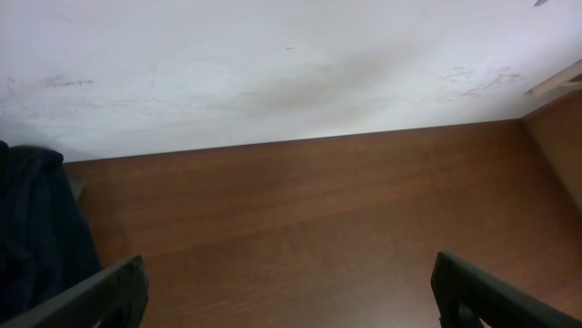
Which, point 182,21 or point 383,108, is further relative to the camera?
point 383,108

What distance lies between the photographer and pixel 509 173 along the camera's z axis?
749 millimetres

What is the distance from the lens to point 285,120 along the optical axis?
0.48 metres

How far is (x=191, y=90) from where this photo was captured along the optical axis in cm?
34.3

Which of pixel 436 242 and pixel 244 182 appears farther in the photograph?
pixel 436 242

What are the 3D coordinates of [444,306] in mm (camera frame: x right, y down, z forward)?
(46, 43, 89)

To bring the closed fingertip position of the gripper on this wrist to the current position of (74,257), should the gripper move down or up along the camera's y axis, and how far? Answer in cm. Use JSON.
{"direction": "down", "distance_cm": 7.0}

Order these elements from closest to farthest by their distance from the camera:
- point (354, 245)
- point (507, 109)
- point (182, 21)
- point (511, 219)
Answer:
point (182, 21), point (354, 245), point (511, 219), point (507, 109)

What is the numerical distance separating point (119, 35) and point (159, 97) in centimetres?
9.3

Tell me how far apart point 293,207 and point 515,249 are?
52.0 centimetres

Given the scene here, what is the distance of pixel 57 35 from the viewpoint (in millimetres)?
235

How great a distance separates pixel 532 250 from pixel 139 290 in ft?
2.73

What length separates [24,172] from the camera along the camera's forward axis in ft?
1.05

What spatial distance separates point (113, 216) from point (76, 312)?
386mm

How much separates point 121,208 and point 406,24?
0.44 m

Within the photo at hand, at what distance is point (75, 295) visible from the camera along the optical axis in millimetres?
67

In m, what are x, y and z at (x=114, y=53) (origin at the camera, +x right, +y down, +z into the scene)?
(-0.161, -0.101, 0.266)

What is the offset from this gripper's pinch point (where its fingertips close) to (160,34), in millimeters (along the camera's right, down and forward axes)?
(-116, -150, 166)

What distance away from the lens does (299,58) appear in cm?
34.7

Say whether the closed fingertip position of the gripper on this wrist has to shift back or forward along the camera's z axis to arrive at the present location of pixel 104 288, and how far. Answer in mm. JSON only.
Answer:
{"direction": "back", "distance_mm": 21}

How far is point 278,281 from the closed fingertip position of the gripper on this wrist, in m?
0.37

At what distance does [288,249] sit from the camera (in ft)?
1.52

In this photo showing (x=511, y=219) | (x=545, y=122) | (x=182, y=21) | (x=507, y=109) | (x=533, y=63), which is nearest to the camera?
(x=182, y=21)

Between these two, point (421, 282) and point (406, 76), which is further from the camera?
point (421, 282)

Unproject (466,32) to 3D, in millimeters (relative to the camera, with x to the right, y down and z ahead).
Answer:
(236, -177, 392)

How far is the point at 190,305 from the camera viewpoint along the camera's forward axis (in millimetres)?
386

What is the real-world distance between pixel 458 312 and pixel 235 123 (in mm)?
394
